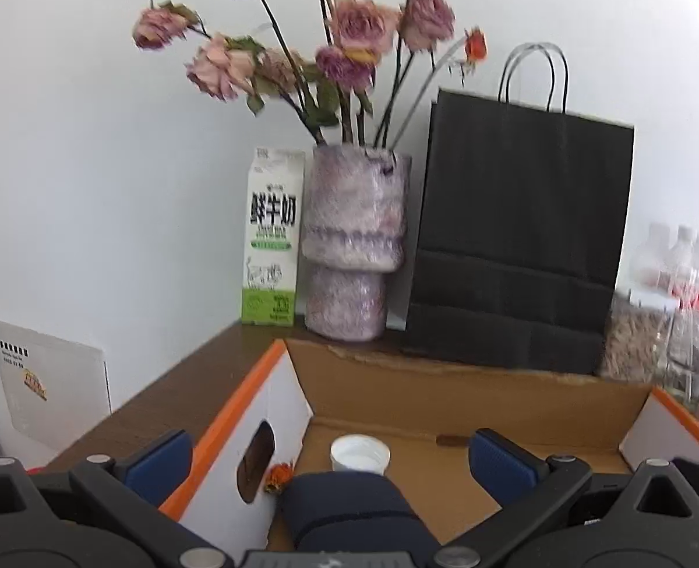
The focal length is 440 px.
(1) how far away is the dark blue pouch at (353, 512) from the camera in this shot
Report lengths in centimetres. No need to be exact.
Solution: 20 centimetres
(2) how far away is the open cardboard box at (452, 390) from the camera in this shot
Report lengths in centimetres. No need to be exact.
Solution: 33 centimetres
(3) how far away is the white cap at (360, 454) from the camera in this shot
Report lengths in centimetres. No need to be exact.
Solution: 29 centimetres
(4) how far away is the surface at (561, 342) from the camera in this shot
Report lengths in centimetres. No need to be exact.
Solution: 50 centimetres
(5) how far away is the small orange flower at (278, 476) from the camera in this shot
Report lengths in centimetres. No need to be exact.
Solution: 23 centimetres
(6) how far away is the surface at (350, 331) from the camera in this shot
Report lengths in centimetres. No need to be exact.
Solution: 56 centimetres
